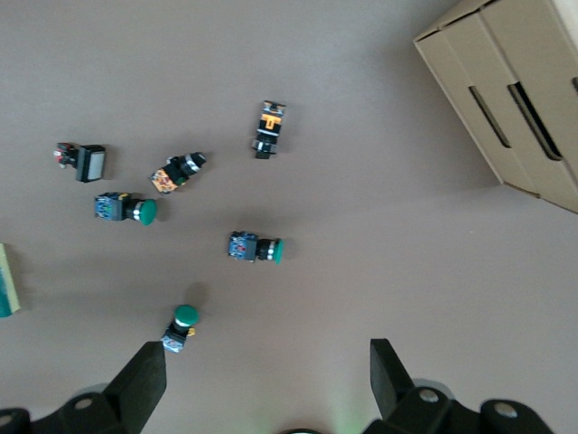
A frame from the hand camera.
Input: distance from camera to the point at [312, 281]? Use millimetres.
Output: 562 mm
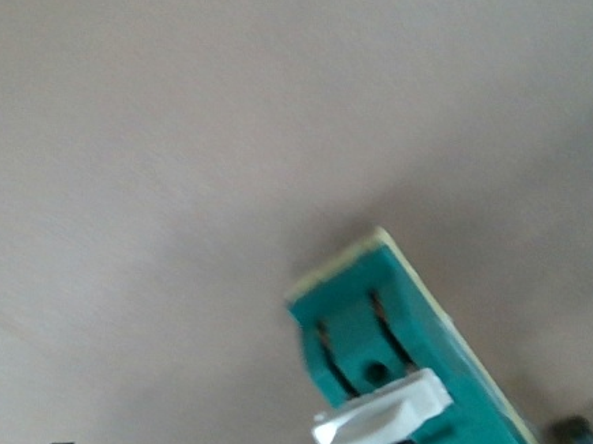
Input: distance from camera to the switch located at [449, 386]? Use millimetres.
Output: 171 mm
